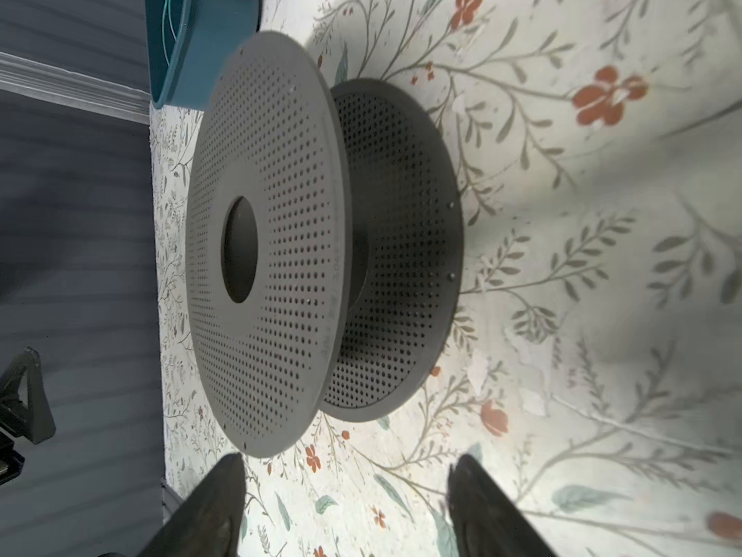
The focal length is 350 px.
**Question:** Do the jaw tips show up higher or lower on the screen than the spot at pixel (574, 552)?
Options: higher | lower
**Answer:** higher

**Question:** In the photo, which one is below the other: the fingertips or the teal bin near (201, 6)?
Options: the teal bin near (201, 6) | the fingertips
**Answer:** the fingertips

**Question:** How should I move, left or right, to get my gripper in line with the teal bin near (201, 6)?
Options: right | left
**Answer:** left

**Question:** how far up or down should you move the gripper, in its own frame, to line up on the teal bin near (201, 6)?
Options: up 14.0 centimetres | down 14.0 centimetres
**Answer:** up 14.0 centimetres

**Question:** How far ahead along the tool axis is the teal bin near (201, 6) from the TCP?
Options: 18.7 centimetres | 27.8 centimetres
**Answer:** 27.8 centimetres

